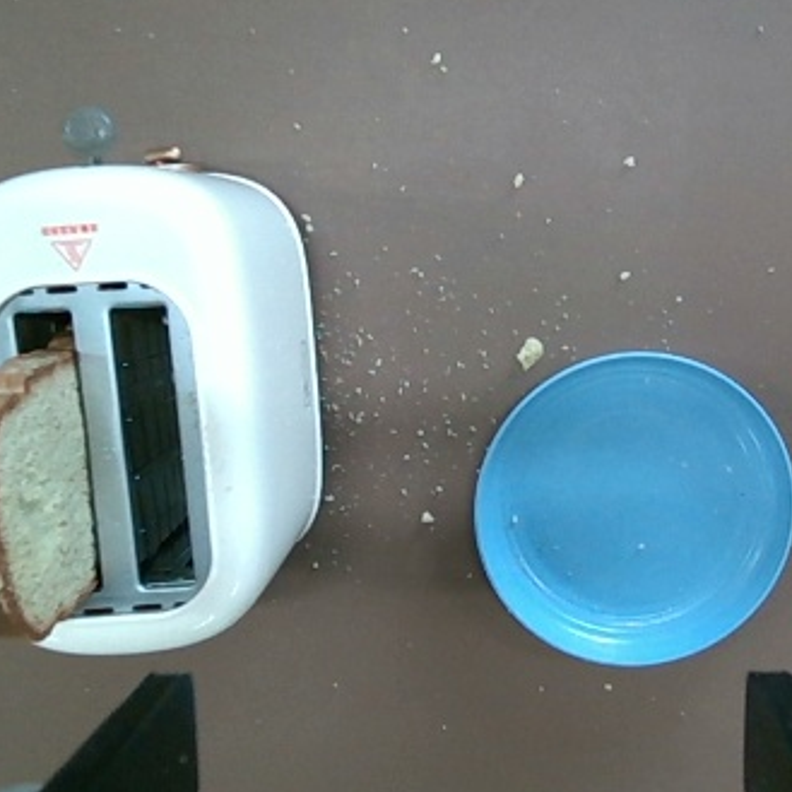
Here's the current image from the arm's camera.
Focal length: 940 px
the toast slice at [20, 516] distance from fingertips:
26.6 cm.
gap fingertips the blue plate at [639, 487]:
43.0 cm.
the toaster at [169, 263] approach depth from the gripper tips:
24.4 cm.
the toaster at [169, 263] lateral offset from jaws:
Left: 14.7 cm.
